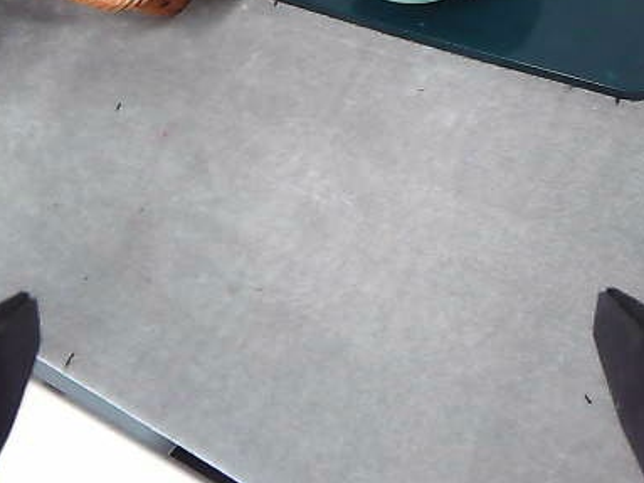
**how much further does the gripper need to advance to be level with the dark green tray-like plate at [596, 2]
A) 0.313 metres B) 0.199 metres**
A)

**Would you need to slide right to line up with the dark green tray-like plate?
A) No B) Yes**
B)

